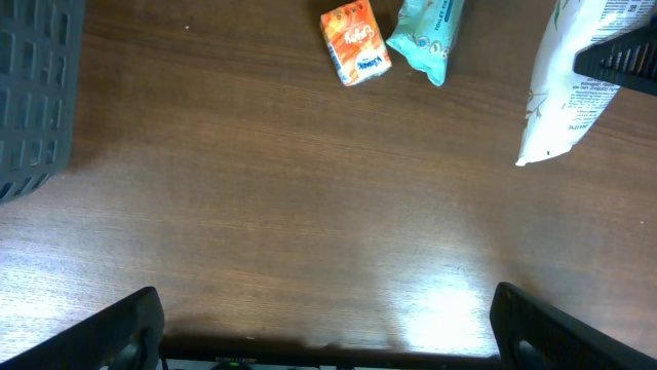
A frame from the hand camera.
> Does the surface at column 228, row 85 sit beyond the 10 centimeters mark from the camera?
Yes
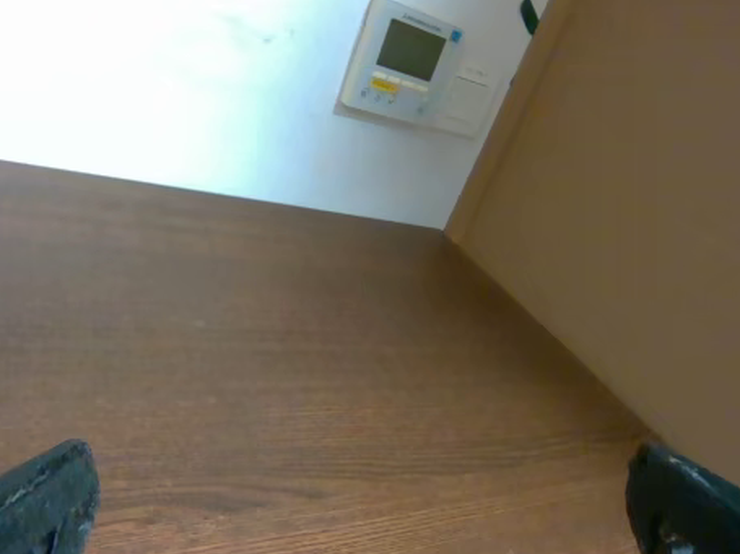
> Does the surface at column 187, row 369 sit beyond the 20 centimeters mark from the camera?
Yes
